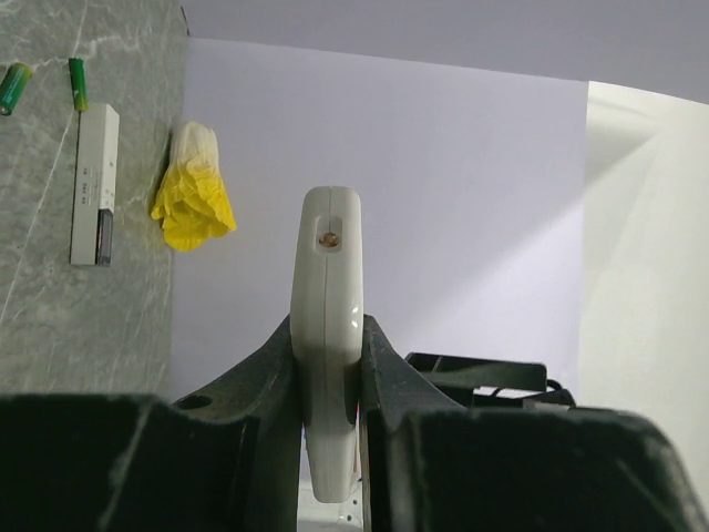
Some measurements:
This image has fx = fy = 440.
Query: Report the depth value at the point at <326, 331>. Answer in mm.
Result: 102 mm
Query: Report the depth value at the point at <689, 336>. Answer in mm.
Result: 1073 mm
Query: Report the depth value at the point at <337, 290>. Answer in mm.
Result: 104 mm
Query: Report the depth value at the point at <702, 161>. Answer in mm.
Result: 1111 mm
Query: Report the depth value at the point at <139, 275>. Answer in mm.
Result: 576 mm
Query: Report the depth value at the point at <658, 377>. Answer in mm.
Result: 1050 mm
